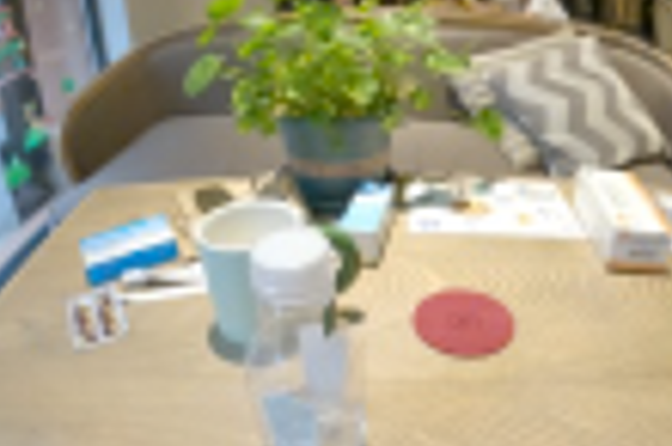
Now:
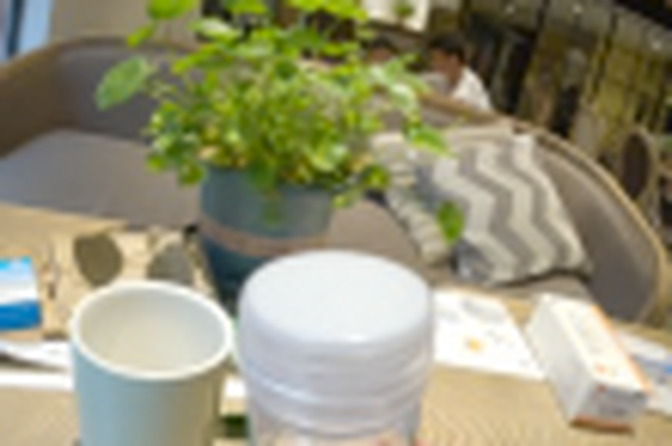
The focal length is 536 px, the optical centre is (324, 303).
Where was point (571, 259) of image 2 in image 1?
[651, 146]
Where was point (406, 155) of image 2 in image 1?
[481, 77]
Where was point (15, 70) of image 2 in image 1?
[109, 79]
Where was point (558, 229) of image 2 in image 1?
[634, 119]
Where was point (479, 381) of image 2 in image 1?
[526, 245]
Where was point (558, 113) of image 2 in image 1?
[643, 9]
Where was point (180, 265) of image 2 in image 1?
[275, 193]
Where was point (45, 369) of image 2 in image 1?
[188, 284]
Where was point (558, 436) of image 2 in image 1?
[595, 280]
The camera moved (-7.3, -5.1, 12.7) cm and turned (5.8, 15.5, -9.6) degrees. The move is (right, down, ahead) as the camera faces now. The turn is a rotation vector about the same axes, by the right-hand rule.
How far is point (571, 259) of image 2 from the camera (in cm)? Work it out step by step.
Match in image 1: (651, 146)
Lens distortion: too large to triangulate
Depth by eye ≈ 128.8 cm
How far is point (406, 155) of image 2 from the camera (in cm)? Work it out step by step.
Match in image 1: (481, 77)
Lens distortion: too large to triangulate
Depth by eye ≈ 132.3 cm
